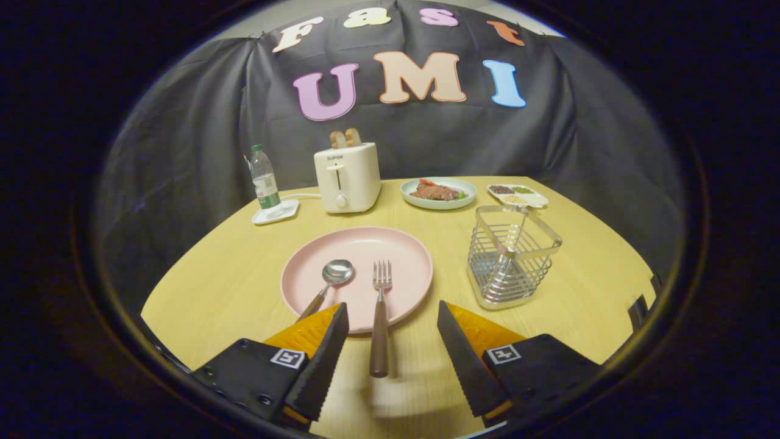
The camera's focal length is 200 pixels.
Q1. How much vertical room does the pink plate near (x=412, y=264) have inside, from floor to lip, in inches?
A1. 1.0

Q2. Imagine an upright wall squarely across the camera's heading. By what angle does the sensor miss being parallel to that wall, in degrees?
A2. 29

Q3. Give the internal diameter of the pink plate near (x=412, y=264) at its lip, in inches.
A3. 7.7

